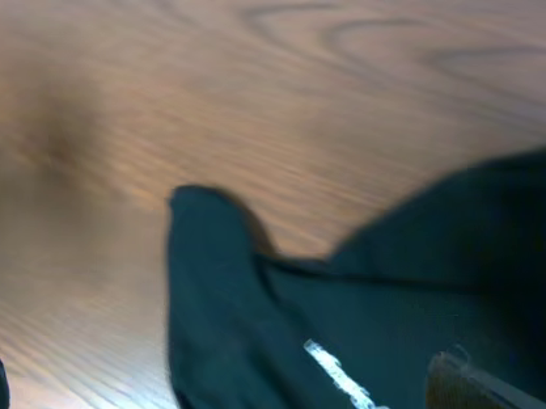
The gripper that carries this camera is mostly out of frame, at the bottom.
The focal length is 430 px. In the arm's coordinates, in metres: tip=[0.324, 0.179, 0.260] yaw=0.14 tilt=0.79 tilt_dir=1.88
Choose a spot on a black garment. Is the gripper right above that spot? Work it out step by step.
Black garment: pixel (491, 270)
Going straight down, the gripper lands at: (268, 389)
Offset right in the picture ≈ 0.185 m
Offset up in the picture ≈ 0.092 m
Picture right, in the arm's axes = (cos(yaw), sin(yaw)) = (cos(0.14), sin(0.14)) = (0.990, 0.140)
Picture up, in the arm's axes = (-sin(yaw), cos(yaw)) = (-0.140, 0.990)
Move = offset right * picture right + offset up * picture up = 0.185 * (0.990, 0.140) + 0.092 * (-0.140, 0.990) = (0.170, 0.117) m
Target = tip + move = (0.324, 0.179) + (0.170, 0.117) = (0.494, 0.296) m
Length of the move = sqrt(0.170^2 + 0.117^2) = 0.206 m
Lined up (within 0.02 m)? 0.206 >= 0.02, so no
